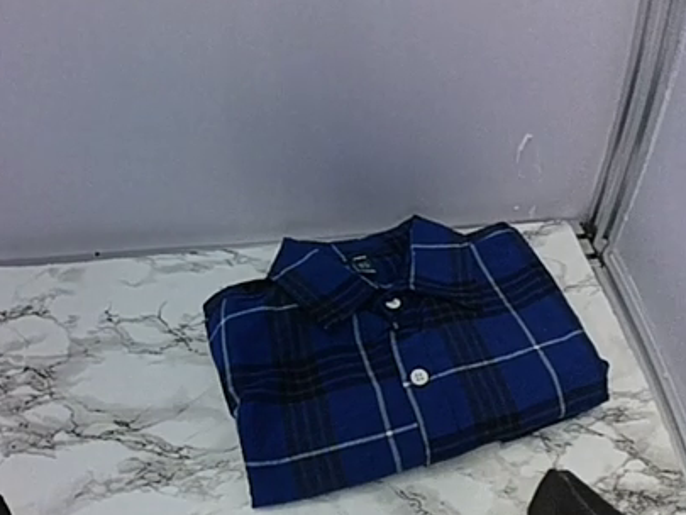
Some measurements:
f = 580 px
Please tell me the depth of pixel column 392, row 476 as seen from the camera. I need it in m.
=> about 0.397 meters
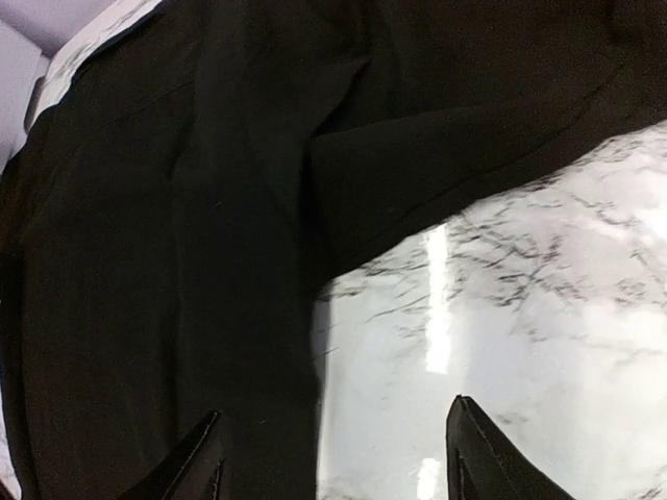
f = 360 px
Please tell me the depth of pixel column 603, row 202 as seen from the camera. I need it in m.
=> about 0.118 meters
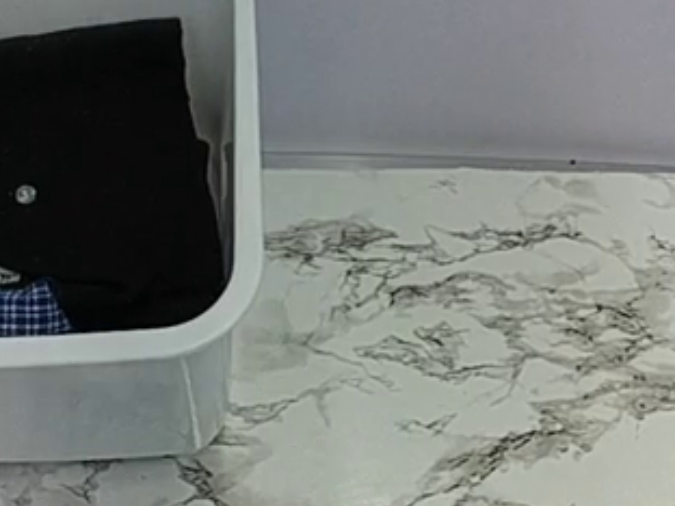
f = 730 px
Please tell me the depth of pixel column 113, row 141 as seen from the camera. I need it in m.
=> about 0.407 meters
